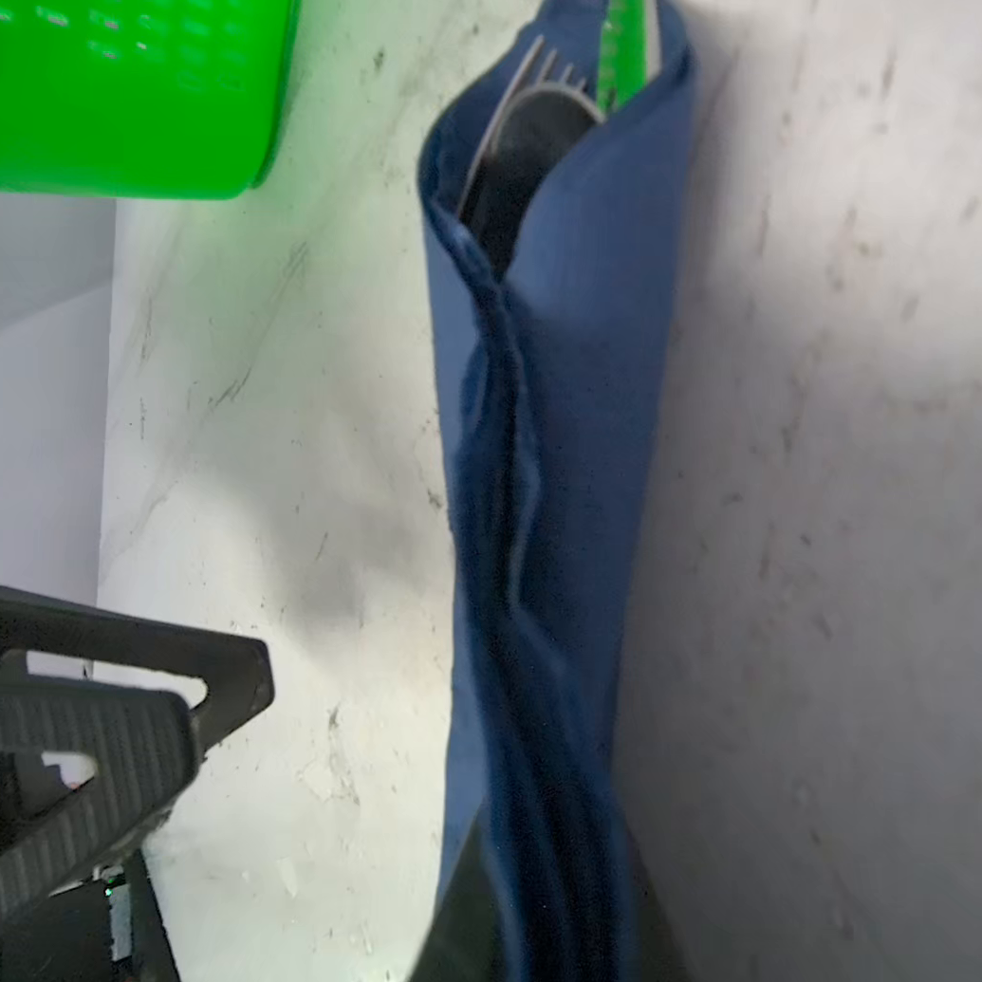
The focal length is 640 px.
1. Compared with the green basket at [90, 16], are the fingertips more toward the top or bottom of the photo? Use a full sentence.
The fingertips are nearer the bottom of the photo than the green basket at [90, 16].
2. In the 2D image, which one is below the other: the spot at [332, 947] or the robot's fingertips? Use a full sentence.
In the 2D image, the spot at [332, 947] is below the robot's fingertips.
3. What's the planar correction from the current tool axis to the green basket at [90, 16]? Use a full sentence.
Aiming the tool tip at the green basket without moving forward requires 12.4 centimetres left and 10.7 centimetres up.
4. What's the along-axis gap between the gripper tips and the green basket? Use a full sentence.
Projected onto the approach axis, the distance from the fingertips to the green basket comes to 15.3 centimetres.
